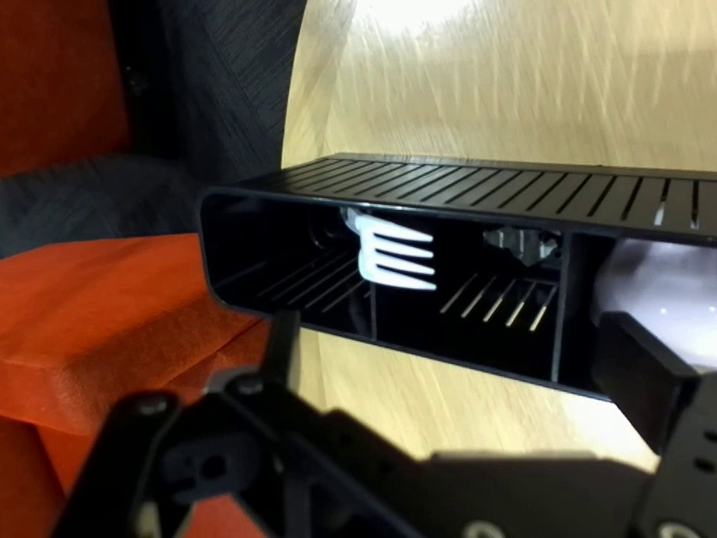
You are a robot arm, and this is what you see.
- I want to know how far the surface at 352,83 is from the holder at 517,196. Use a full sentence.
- The Euclidean distance from the surface at 352,83 to the holder at 517,196 measures 14.4cm.
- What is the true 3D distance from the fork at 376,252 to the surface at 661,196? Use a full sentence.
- The fork at 376,252 and the surface at 661,196 sit about 10.4cm from each other.
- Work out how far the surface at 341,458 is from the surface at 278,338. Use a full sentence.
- Taking depth into account, the surface at 341,458 and the surface at 278,338 are 5.6cm apart.
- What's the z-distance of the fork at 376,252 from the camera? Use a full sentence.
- The camera sees the fork at 376,252 at a depth of 20.2cm.
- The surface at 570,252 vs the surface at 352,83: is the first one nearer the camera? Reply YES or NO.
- YES
